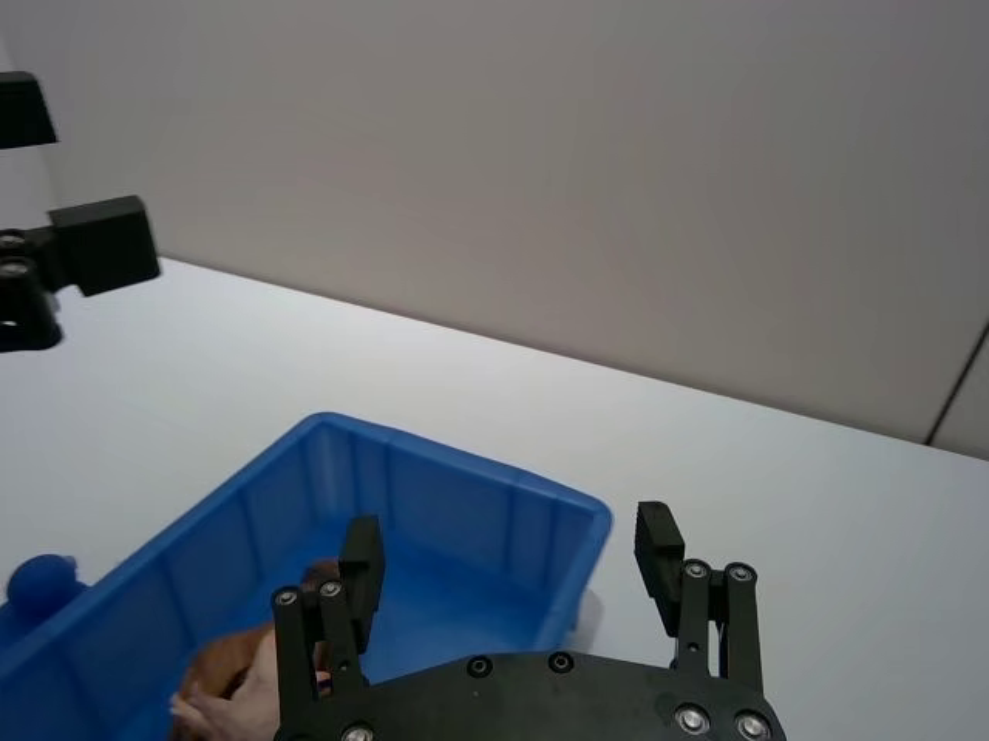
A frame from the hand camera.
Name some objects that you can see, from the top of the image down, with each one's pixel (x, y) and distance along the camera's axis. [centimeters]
blue plastic bin: [484, 556], 34.2 cm
blue round object: [42, 585], 28.1 cm
brown plush toy: [227, 692], 25.5 cm

